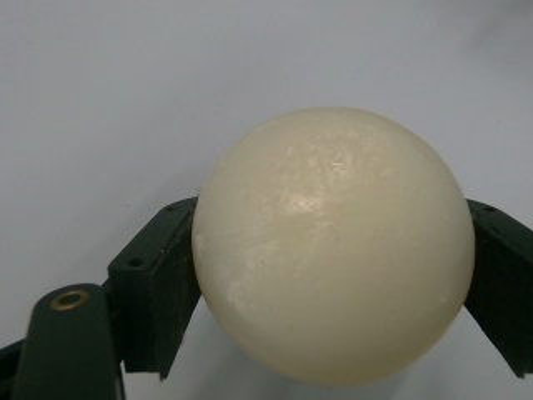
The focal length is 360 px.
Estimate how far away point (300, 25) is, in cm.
19.0
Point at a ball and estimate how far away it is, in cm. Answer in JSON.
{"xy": [333, 239], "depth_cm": 6.7}
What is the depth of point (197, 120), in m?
0.17
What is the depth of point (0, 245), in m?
0.14
